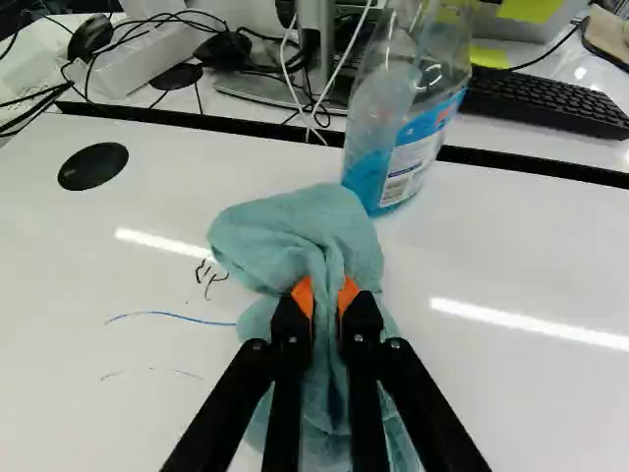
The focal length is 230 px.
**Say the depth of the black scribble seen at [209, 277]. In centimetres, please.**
The depth of the black scribble seen at [209, 277] is 22.9 cm.

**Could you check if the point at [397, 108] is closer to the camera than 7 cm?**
No.

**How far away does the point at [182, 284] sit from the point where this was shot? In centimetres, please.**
The z-distance from the camera to the point at [182, 284] is 22.6 cm.

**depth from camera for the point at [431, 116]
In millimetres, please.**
The camera is separated from the point at [431, 116] by 172 mm.

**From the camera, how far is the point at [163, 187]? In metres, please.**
Relative to the camera, the point at [163, 187] sits at a depth of 0.287 m.

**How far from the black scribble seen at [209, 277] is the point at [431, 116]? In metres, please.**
The black scribble seen at [209, 277] lies at a distance from the point at [431, 116] of about 0.237 m.

